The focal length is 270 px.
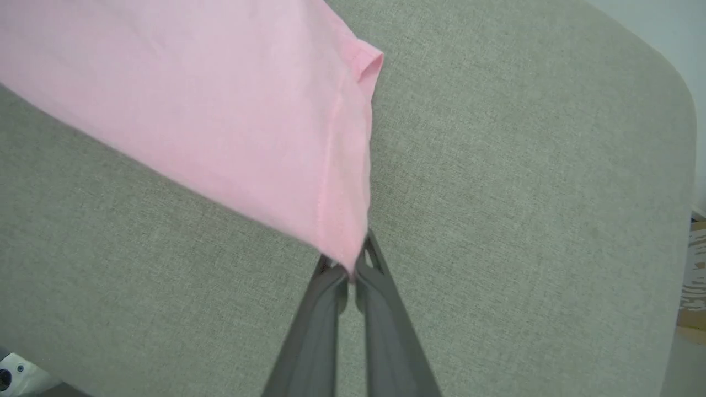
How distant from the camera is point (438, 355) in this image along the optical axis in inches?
6.71

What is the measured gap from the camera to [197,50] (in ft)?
0.505

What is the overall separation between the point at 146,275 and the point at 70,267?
0.144 feet

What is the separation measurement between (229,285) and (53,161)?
0.126 metres

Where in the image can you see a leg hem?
(345, 242)

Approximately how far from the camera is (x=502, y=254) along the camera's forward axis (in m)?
0.183

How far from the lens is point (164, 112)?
0.147 meters

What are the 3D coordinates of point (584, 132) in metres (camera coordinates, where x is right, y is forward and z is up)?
(0.192, 0.218, 0.054)

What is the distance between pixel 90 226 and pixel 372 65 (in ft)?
0.649

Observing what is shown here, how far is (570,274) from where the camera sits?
19.1 cm

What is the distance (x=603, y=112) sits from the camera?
0.228 metres

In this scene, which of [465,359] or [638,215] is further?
[638,215]

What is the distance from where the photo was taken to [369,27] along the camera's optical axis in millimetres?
193

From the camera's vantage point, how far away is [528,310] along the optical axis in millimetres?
182

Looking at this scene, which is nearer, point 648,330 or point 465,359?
point 465,359

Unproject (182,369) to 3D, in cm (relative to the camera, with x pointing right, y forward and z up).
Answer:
(-9.6, 15.1, -9.7)
